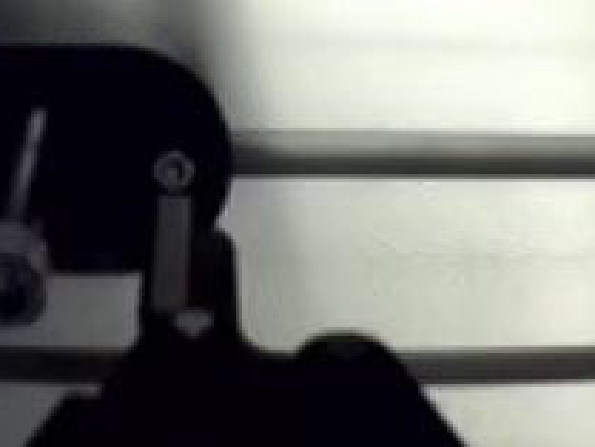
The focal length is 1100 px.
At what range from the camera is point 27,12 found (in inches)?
8.13

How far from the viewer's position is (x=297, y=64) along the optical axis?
214 mm

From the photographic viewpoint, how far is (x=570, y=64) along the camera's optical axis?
217mm

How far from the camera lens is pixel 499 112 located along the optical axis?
0.722 feet

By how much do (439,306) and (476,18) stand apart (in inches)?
2.48

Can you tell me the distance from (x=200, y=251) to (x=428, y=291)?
8.5cm

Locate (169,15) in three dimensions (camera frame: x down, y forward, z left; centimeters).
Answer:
(-4.0, 20.9, 2.5)

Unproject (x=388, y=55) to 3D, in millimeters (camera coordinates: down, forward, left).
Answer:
(-33, 214, -18)

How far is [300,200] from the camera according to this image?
22.5 centimetres

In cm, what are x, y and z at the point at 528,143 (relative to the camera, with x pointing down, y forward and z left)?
(-1.6, 22.9, -4.9)

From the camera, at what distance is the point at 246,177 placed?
0.223 m

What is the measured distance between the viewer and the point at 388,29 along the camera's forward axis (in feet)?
0.697

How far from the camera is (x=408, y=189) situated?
0.226 meters

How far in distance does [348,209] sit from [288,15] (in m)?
0.043

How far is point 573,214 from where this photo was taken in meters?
0.231
